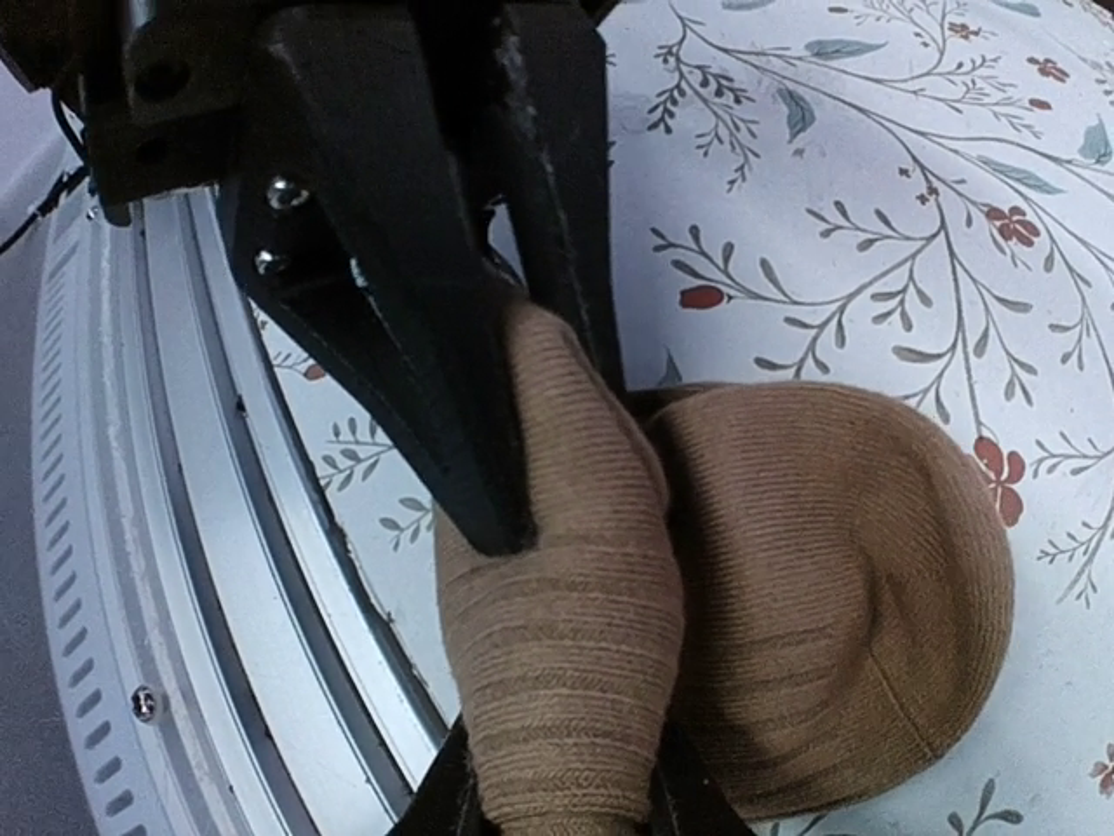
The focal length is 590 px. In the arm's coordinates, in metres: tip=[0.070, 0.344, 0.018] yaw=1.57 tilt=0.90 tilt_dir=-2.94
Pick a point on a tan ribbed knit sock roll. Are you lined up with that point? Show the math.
Tan ribbed knit sock roll: at (563, 634)
Where the gripper would land if lowered vertically: (568, 717)
Error right in the image: about 0.008 m
Error up in the image: about 0.013 m
Image right, in the arm's axes = (cos(yaw), sin(yaw)) = (cos(1.57), sin(1.57)) = (0.001, 1.000)
Image up, in the arm's axes = (-sin(yaw), cos(yaw)) = (-1.000, 0.001)
Move = error right * image right + error up * image up = 0.008 * (0.001, 1.000) + 0.013 * (-1.000, 0.001) = (-0.013, 0.008) m
Goal = tip + move = (0.070, 0.344) + (-0.013, 0.008) = (0.057, 0.352) m
Distance to move = sqrt((-0.013)^2 + 0.008^2) = 0.015 m
Lined up (within 0.02 m)? 0.015 < 0.02, so yes
